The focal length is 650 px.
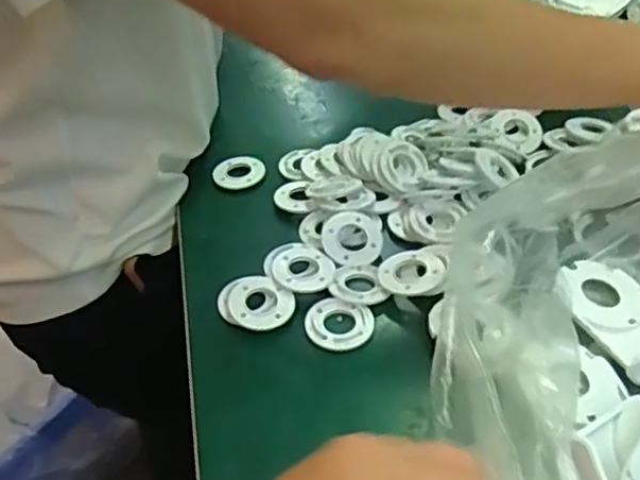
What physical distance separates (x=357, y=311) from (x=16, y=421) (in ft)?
3.35

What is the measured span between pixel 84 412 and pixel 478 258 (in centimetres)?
96.8

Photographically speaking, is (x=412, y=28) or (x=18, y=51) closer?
(x=412, y=28)

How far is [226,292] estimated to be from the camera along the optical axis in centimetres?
45.4

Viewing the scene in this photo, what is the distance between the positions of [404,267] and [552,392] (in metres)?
0.15

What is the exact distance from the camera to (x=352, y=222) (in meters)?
0.49

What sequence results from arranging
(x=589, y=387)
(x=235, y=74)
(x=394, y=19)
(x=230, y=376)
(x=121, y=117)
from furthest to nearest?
(x=235, y=74), (x=121, y=117), (x=230, y=376), (x=589, y=387), (x=394, y=19)

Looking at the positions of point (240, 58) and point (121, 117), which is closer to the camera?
point (121, 117)

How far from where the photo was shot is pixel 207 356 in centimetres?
42.3

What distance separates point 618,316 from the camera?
0.41 metres

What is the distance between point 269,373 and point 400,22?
0.22 meters

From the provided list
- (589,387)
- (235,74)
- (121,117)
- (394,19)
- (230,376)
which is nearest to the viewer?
(394,19)

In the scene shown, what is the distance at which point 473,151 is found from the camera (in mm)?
518

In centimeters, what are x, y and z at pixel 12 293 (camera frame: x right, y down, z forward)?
(-26.5, 4.6, 54.4)

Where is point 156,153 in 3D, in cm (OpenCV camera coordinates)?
(-12.8, -6.7, 49.9)

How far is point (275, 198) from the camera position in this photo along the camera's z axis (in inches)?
20.92

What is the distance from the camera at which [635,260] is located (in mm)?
471

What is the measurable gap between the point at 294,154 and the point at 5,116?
0.785 ft

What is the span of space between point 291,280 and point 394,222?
10.2 cm

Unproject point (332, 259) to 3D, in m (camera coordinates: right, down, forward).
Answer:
(0.009, 0.014, 0.472)

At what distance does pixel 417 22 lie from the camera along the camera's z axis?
339 millimetres

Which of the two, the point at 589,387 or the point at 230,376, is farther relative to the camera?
the point at 230,376

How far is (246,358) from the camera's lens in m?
0.42
